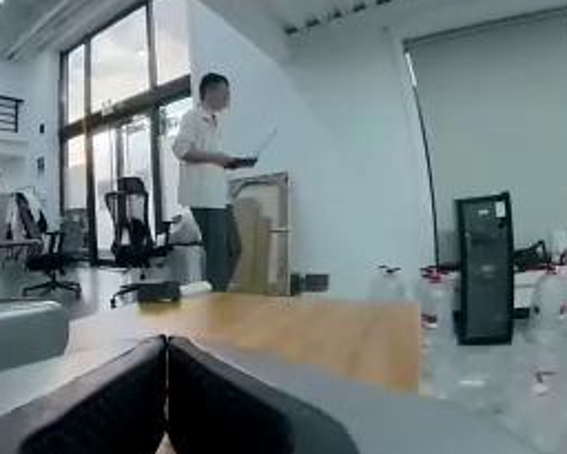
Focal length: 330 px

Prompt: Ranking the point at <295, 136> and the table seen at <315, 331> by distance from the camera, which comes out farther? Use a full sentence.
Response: Between the point at <295, 136> and the table seen at <315, 331>, the one lying at greater depth is the point at <295, 136>.

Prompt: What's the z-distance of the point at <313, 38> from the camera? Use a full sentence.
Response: From the lens, the point at <313, 38> is about 10.4 feet away.

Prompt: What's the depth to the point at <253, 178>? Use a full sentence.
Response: The camera sees the point at <253, 178> at a depth of 11.5 feet.

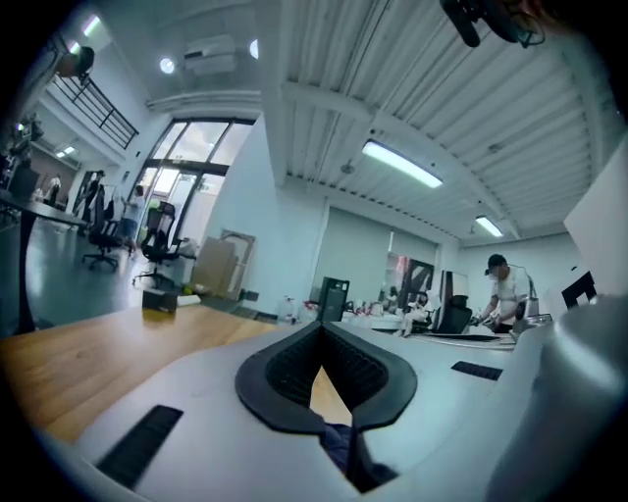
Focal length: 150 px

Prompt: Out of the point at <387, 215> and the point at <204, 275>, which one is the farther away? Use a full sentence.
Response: Between the point at <387, 215> and the point at <204, 275>, the more distant from the lens is the point at <387, 215>.

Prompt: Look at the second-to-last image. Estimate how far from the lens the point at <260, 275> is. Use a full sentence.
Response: The distance from the camera to the point at <260, 275> is 10.6 feet.

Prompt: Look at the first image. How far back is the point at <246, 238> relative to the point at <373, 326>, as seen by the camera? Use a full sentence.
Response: Compared with the point at <373, 326>, the point at <246, 238> is farther from the lens by 7.8 feet.

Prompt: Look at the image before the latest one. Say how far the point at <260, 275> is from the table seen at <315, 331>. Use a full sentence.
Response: The real-world distance between the point at <260, 275> and the table seen at <315, 331> is approximately 7.5 feet.

